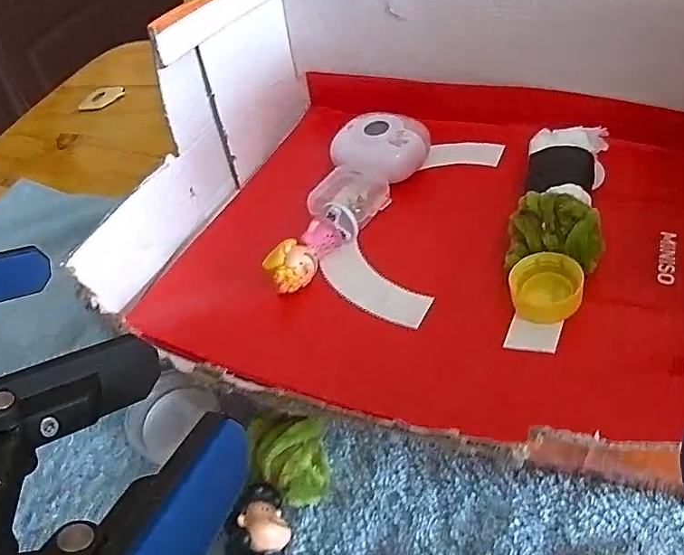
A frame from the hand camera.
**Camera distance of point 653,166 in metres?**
0.261 m

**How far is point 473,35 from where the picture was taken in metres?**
0.284 m

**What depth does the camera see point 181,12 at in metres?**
0.247 m

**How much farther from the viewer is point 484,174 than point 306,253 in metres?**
0.045 m

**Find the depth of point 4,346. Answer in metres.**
0.278 m

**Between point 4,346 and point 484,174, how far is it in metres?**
0.288 m

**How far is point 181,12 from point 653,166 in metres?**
0.259 m

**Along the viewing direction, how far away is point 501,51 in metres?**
0.282 m

